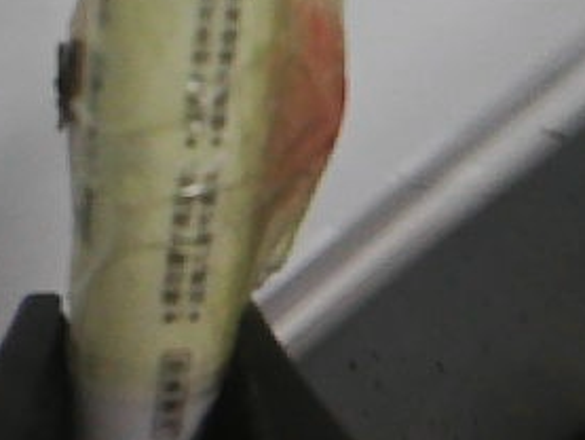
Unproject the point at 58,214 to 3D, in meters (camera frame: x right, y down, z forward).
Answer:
(-0.046, -0.001, 0.202)

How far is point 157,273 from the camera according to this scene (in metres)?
0.097

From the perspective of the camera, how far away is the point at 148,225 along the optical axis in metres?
0.095

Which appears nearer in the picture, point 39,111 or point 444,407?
point 39,111

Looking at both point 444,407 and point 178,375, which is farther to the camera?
point 444,407

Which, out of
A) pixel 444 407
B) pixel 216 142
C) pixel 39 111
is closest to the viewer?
pixel 216 142

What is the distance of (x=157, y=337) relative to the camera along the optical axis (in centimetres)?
9.9

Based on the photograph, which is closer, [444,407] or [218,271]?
[218,271]

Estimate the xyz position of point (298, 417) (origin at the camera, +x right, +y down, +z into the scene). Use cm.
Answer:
(0.0, 1.6, 9.2)

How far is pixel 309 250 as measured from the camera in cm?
24.7

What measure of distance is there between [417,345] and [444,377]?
39 mm

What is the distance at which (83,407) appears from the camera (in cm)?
10.3

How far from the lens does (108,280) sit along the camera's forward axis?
9.7cm

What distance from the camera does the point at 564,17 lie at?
0.261 m

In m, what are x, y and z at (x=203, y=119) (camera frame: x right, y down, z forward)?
(-0.008, -0.009, 0.092)

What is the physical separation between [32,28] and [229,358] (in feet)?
0.335

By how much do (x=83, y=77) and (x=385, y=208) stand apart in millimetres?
166

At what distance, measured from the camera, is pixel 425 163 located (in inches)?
10.03

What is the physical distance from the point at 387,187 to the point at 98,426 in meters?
0.157

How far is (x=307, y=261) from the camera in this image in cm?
24.7

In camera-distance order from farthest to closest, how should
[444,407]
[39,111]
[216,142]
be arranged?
[444,407] > [39,111] > [216,142]

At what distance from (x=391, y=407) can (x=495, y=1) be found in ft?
2.908

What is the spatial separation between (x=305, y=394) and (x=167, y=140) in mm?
25
